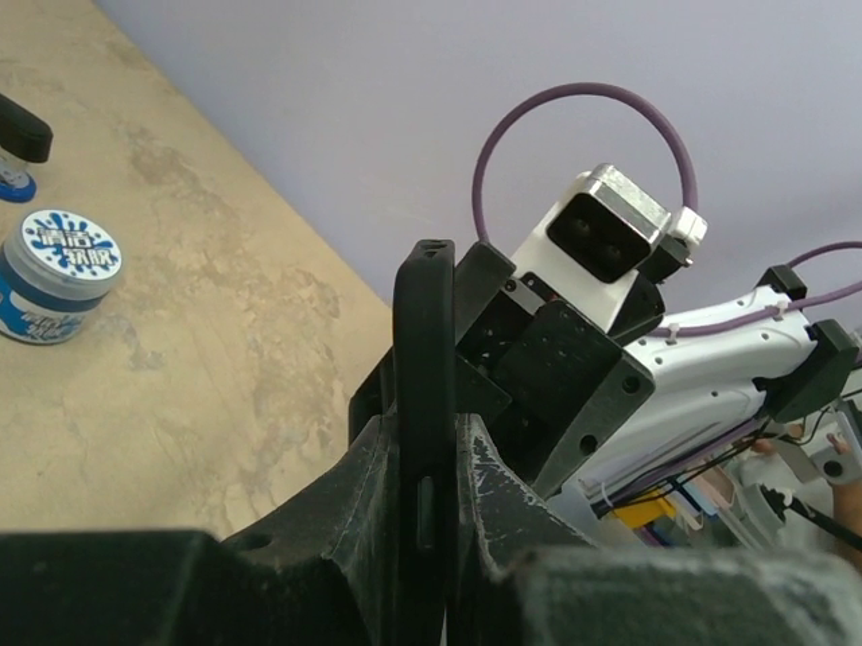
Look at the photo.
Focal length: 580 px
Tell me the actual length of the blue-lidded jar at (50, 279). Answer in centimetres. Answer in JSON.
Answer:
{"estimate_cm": 9.0}
